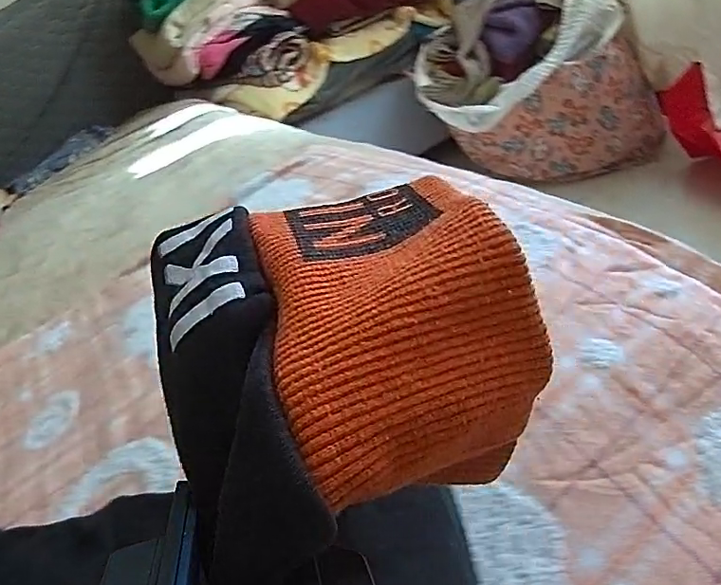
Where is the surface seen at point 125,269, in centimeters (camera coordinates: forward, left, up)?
(66.0, 27.9, 3.1)

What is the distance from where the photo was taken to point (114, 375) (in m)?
0.44

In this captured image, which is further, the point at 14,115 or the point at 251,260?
the point at 14,115

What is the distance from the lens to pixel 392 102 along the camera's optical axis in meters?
1.58

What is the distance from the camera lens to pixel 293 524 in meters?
0.08

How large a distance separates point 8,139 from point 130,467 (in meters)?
1.79

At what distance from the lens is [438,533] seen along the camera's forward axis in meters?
0.21

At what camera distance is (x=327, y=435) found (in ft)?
0.26

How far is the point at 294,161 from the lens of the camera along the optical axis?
0.71 meters

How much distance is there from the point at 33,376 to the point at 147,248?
0.23 m

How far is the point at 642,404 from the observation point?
245mm

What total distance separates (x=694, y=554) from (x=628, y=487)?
0.04 m

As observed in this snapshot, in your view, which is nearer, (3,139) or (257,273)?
(257,273)

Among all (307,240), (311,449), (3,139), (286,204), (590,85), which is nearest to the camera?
(311,449)

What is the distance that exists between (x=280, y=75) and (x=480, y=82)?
1.708 feet

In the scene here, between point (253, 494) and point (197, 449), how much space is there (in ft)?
0.05

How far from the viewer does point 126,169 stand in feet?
3.67

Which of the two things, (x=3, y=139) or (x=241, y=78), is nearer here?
(x=241, y=78)

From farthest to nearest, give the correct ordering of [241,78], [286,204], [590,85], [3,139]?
[3,139]
[241,78]
[590,85]
[286,204]

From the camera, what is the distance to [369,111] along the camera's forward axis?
5.142 feet

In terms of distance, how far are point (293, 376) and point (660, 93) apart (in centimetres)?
150.5

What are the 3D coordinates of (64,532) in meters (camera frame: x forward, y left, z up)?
(0.288, 0.170, -0.140)

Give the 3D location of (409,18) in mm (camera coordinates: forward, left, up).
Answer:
(1552, -171, 786)
